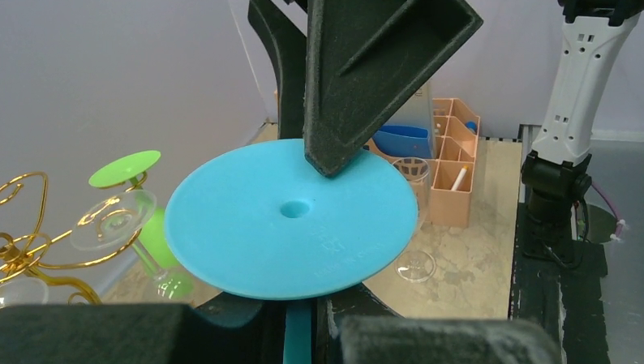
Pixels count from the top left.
> Say the depth of the spot at pixel (38,77). Round it.
approx. 58 cm
> Say the depth of the spot at pixel (467,269). Round it.
approx. 56 cm
> Say the depth of the spot at pixel (182,290). Round it.
approx. 35 cm
> Say the depth of the spot at pixel (620,252). Round it.
approx. 52 cm
> Say the depth of the spot at pixel (511,292). Round it.
approx. 52 cm
> Say the depth of the spot at pixel (559,216). Round it.
approx. 56 cm
> From the camera, how far is the spot at pixel (457,108)? Round it.
approx. 83 cm
